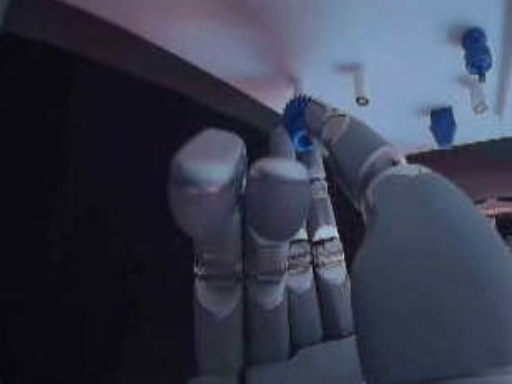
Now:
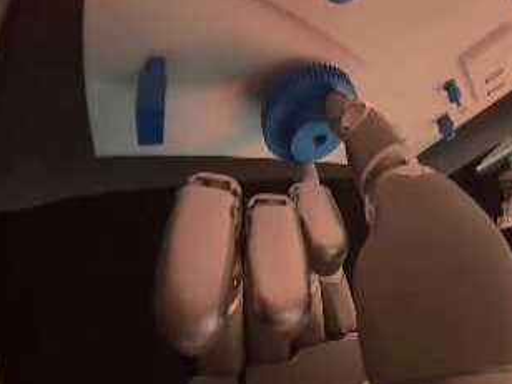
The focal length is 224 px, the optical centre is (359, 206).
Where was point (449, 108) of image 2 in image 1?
[457, 101]
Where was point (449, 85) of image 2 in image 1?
[474, 36]
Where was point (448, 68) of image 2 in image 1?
out of view
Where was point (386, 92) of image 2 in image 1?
out of view
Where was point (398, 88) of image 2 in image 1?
out of view
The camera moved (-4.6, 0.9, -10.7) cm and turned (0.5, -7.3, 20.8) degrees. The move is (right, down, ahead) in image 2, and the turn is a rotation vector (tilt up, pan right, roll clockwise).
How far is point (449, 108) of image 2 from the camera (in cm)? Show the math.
Match in image 1: (457, 101)
Lens distortion: too large to triangulate
Depth by eye ≈ 24.8 cm
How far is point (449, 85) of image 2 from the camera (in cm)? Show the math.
Match in image 1: (474, 36)
Lens distortion: too large to triangulate
Depth by eye ≈ 19.0 cm
